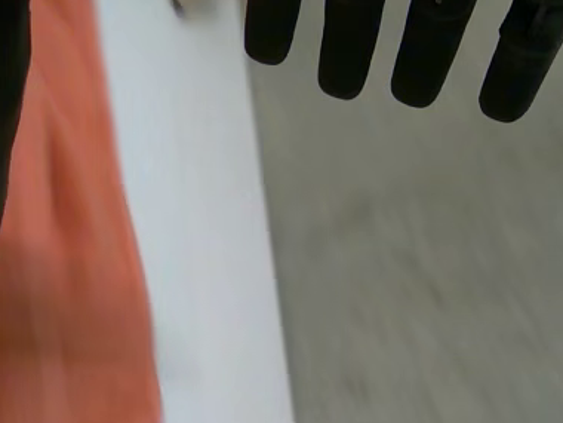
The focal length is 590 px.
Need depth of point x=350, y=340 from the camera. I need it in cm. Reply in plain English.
Roughly 60.2 cm from the viewpoint.
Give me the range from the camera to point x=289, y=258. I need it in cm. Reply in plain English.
Roughly 66.3 cm from the viewpoint.
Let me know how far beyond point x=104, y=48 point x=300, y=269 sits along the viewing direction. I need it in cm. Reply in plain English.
Point x=300, y=269 is farther by 18.9 cm.
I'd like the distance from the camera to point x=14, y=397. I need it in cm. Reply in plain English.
28.3 cm or so.
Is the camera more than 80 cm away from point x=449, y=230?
no
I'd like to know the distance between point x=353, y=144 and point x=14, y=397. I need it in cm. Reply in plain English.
They're about 47.6 cm apart.
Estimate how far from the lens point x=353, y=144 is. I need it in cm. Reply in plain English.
The depth is 67.3 cm.
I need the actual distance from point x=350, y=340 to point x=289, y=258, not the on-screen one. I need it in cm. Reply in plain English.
Roughly 11.8 cm.
